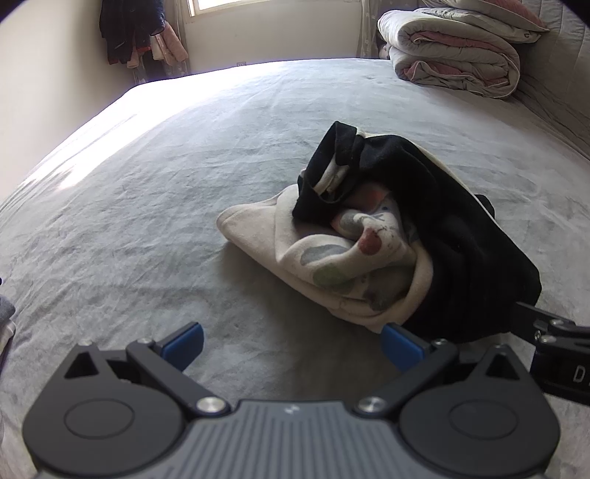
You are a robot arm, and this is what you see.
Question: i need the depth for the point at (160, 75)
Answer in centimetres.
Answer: 185.6 centimetres

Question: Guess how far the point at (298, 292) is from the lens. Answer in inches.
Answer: 9.5 inches

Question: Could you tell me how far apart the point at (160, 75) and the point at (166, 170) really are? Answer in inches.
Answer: 89.9 inches

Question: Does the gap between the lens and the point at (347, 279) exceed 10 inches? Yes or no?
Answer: no

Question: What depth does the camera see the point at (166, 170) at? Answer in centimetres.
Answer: 42.2 centimetres

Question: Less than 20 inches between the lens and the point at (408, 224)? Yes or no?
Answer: yes

